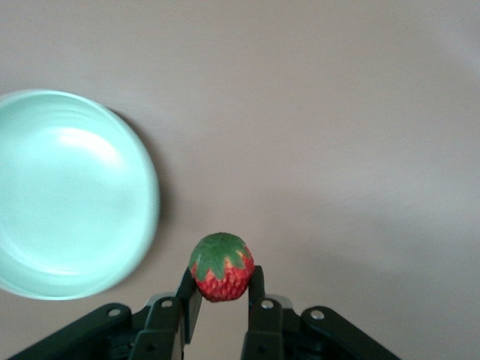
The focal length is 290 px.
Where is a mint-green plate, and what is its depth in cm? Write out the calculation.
Location: (80, 194)
Endpoints: (79, 97), (79, 297)
Apparent span = 297 − 97 = 200 px
Physical span ≈ 19.1 cm
Distance = focal length × physical span / apparent span = 290 × 19.1 / 200 = 27.7 cm
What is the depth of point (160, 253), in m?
0.298
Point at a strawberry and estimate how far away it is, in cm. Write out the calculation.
Location: (220, 265)
Endpoints: (207, 236), (238, 297)
Apparent span = √((238 − 207)² + (297 − 236)²) = 68 px
Physical span ≈ 3.4 cm
Distance = focal length × physical span / apparent span = 290 × 3.4 / 68 = 14.5 cm
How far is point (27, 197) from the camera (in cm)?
28.9
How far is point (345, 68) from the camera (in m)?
0.281
